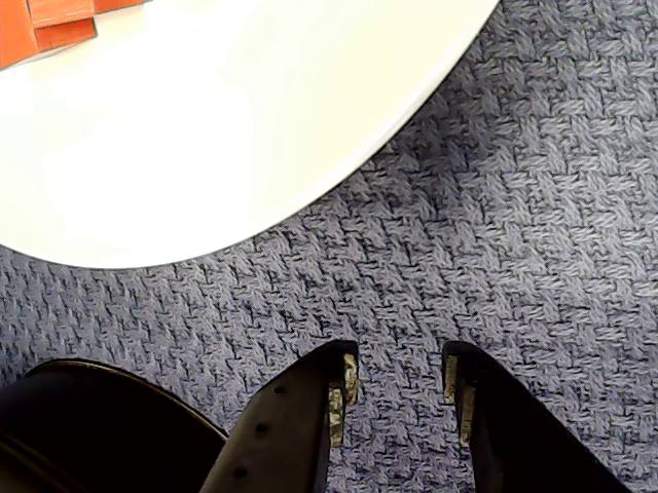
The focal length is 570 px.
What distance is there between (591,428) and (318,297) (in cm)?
8.2

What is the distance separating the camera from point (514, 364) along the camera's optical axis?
5.24 inches

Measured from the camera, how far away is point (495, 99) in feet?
0.370

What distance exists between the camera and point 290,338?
0.505 ft

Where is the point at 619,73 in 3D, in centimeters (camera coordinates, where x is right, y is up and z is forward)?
(5.1, 3.5, 10.0)

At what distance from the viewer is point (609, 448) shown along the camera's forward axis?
0.131 meters

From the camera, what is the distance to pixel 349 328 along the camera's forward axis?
0.146 meters

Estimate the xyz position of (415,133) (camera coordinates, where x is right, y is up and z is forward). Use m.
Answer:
(0.010, 0.024, 0.123)

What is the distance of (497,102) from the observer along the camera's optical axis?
0.371 ft

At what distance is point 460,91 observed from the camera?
116 millimetres

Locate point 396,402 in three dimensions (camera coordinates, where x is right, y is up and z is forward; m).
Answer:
(0.007, -0.044, 0.150)

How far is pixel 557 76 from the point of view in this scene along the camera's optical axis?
10.5 cm

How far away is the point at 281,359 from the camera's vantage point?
6.20 inches
